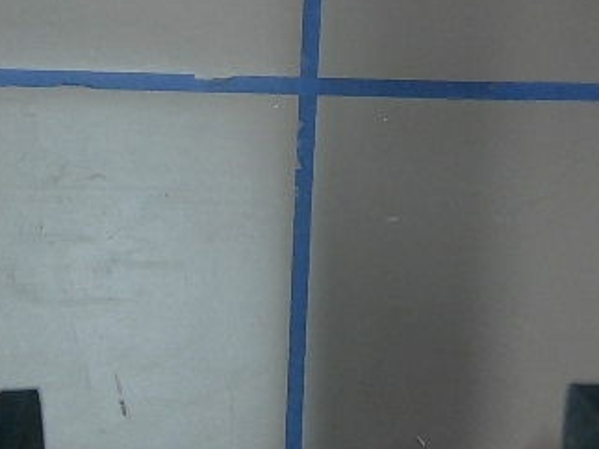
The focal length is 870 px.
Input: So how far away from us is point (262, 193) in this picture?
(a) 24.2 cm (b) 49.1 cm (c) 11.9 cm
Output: (b) 49.1 cm
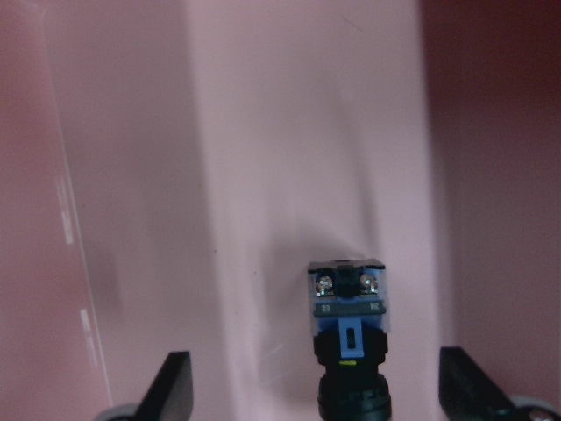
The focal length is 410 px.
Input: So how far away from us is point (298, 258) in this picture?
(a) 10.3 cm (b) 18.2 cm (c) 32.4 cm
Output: (b) 18.2 cm
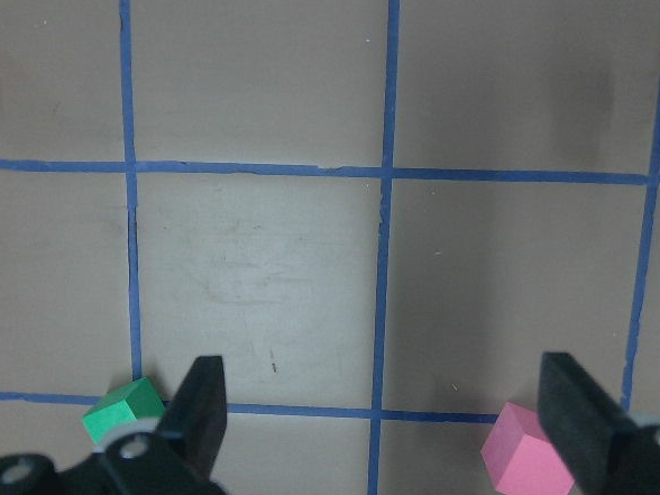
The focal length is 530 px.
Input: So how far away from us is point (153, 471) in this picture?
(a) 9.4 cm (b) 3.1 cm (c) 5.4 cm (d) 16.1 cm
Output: (a) 9.4 cm
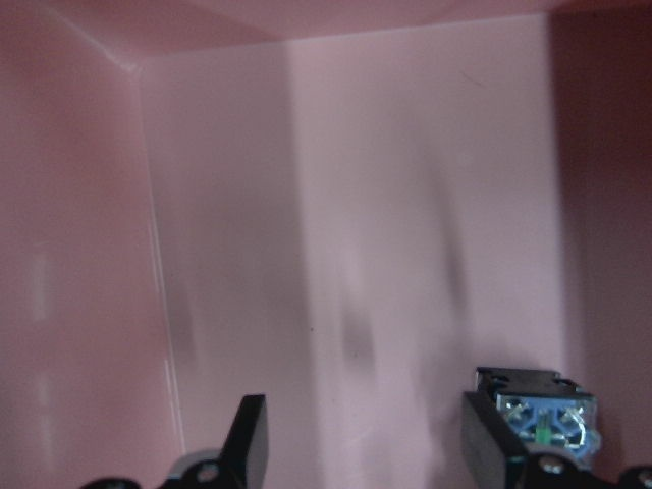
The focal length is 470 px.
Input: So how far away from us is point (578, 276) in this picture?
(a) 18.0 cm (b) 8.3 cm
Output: (a) 18.0 cm
